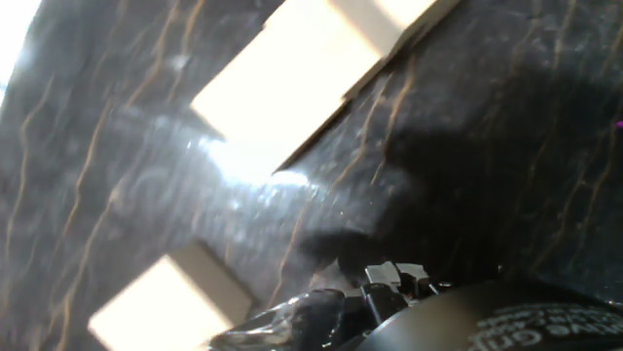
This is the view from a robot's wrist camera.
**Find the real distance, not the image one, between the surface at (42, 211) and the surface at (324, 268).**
194 mm

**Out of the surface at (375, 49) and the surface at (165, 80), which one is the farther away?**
The surface at (165, 80)

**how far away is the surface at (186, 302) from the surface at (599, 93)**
296 mm

